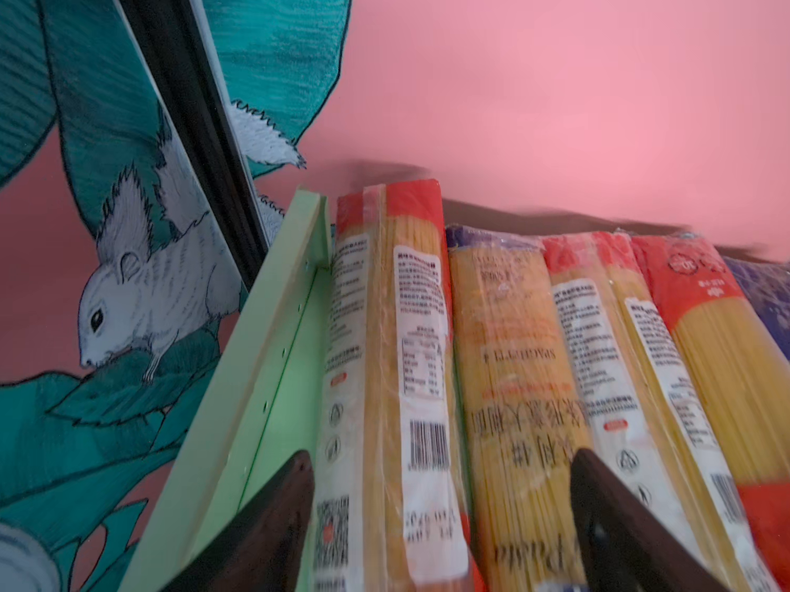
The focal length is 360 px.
Measured at the fingertips, my distance to the white label seen at x=434, y=533 is 3.3 in.
